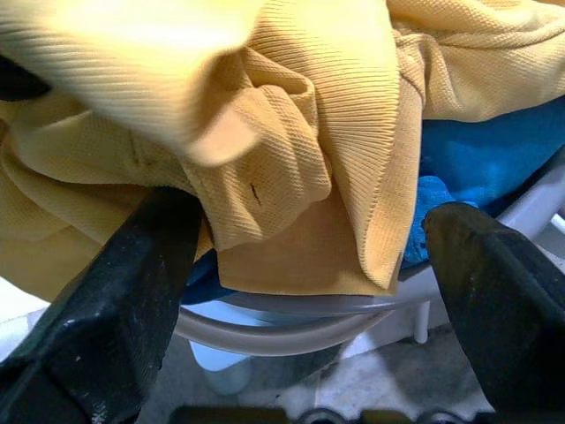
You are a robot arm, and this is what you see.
Query: Camera-to-point 2,246 range? (Unit: centimetres)
Result: 12.1 cm.
Query: Camera-to-point 36,287 range? (Unit: centimetres)
Result: 13.8 cm.
Query: Camera-to-point 524,395 range? (Unit: centimetres)
Result: 6.4 cm.
Query: Camera-to-point 252,115 range? (Unit: centimetres)
Result: 7.2 cm.
